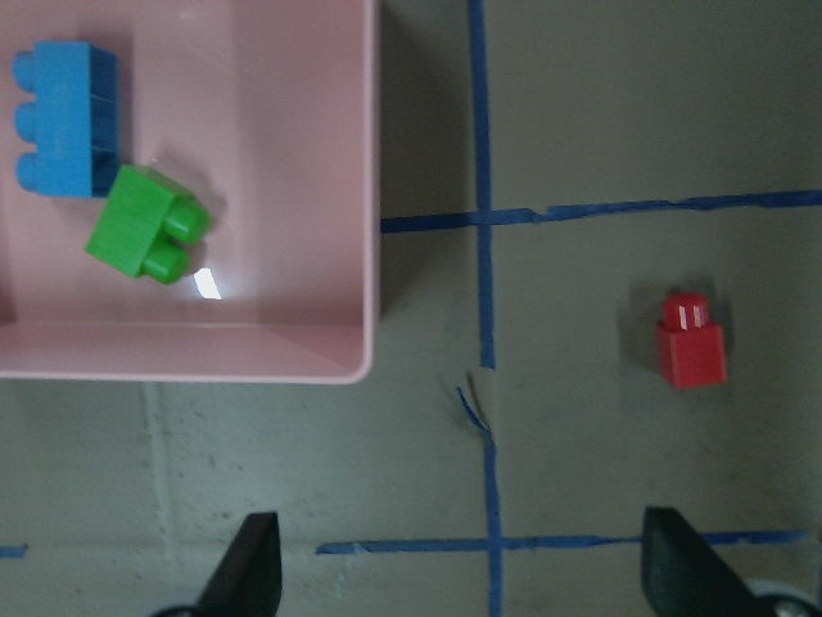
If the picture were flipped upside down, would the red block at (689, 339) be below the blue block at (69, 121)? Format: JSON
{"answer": "no"}
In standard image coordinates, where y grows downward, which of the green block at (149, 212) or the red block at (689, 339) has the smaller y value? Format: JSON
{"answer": "the green block"}
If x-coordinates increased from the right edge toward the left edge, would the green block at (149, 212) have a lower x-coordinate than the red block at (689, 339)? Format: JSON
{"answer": "no"}
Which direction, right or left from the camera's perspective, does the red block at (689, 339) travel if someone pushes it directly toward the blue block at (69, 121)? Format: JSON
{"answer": "left"}
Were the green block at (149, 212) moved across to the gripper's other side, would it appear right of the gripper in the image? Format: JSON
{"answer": "yes"}
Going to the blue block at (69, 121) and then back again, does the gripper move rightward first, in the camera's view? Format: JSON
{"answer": "no"}
